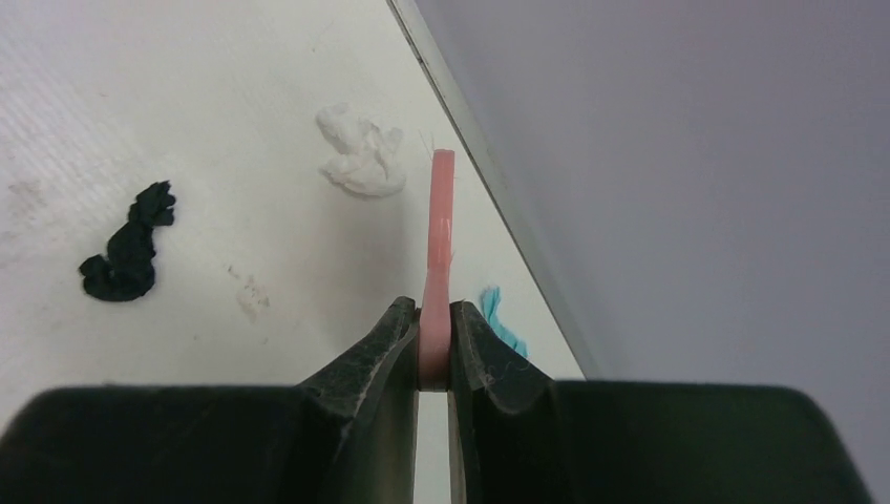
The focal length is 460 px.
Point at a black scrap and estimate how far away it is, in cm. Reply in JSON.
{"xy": [129, 257], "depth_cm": 24.2}
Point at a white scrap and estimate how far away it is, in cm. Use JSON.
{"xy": [360, 158], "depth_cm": 32.5}
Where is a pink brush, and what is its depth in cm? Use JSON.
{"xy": [441, 232], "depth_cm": 18.6}
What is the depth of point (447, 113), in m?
0.375
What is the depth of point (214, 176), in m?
0.270
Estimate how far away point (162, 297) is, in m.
0.254
